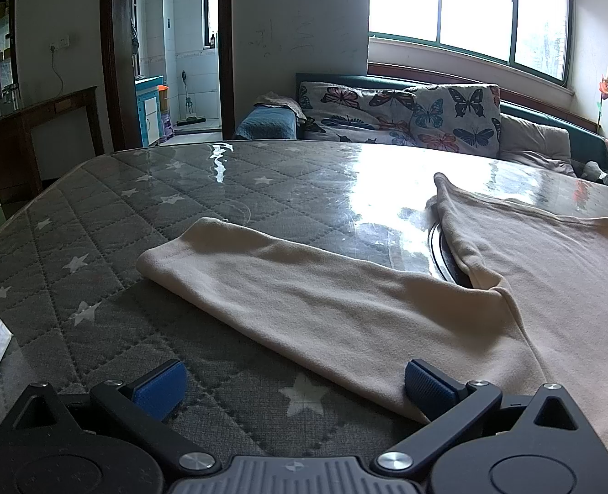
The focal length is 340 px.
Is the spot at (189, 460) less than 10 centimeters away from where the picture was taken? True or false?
true
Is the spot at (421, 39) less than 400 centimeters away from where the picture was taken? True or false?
true
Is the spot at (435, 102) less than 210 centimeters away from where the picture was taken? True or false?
true
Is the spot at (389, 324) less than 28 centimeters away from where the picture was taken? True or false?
true
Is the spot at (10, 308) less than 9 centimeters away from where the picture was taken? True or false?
false
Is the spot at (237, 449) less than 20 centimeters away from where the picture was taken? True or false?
true
